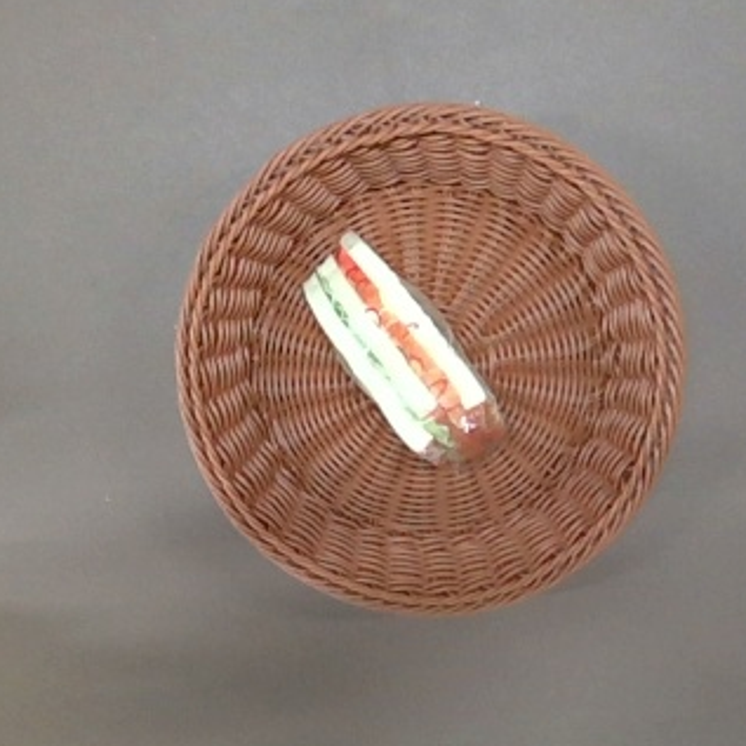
If you moved each item into the custom-cut foam slot meant for the other, which would refuse to go in, the sandwich at pixel [401, 347] or the round reddish-brown basket at pixel [262, 405]? Format: JSON
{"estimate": "the round reddish-brown basket"}
Shooting from very close at one fixed distance, which of the round reddish-brown basket at pixel [262, 405] or the sandwich at pixel [401, 347] would need more photos stitched together to cover all of it? Format: JSON
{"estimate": "the round reddish-brown basket"}
